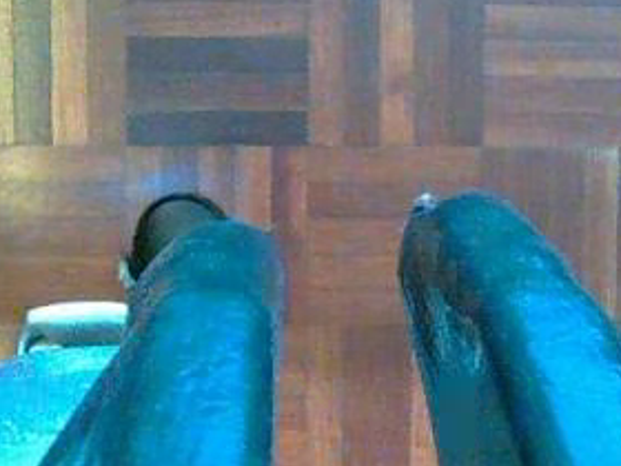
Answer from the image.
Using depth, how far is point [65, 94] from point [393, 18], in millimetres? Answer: 246 mm.
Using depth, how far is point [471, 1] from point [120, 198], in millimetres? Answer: 298 mm.
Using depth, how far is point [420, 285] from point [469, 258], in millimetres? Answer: 17 mm.
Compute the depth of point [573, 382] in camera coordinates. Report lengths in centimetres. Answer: 6.3 cm.
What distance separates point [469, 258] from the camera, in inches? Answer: 3.2 in.
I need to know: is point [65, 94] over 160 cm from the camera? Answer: No.
